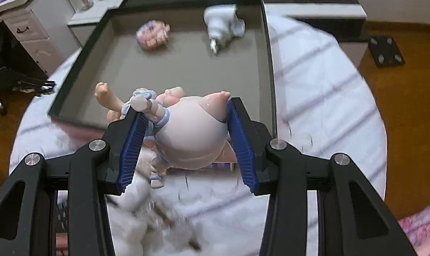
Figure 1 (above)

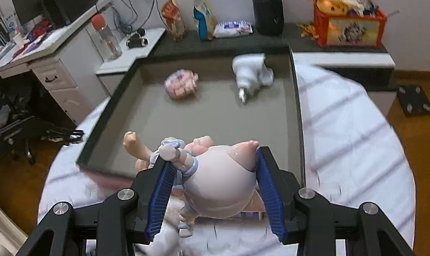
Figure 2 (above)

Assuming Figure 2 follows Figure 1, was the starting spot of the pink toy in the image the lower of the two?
no
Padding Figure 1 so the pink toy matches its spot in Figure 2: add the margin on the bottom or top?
top
